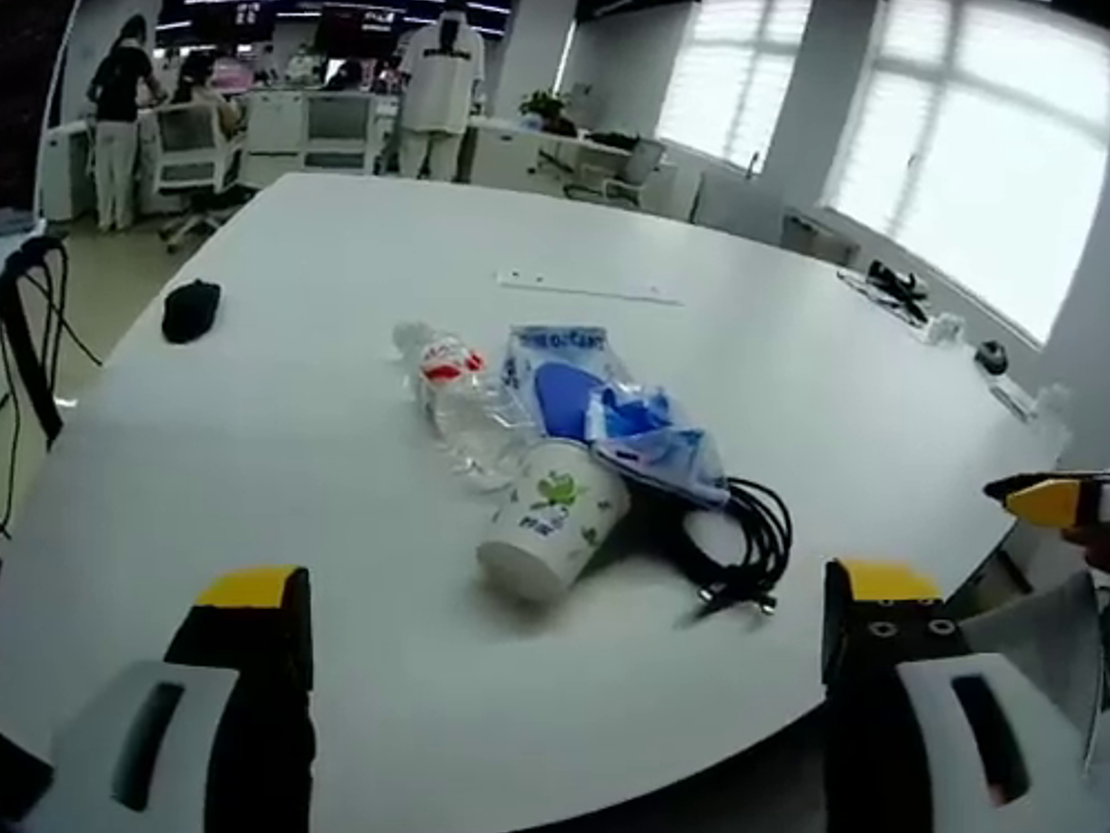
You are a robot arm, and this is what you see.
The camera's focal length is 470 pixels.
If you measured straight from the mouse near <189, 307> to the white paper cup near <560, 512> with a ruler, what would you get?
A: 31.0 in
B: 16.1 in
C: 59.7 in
B
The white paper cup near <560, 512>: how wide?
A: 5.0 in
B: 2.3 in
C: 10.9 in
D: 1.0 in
B
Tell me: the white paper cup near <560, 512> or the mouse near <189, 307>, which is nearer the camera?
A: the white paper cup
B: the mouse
A
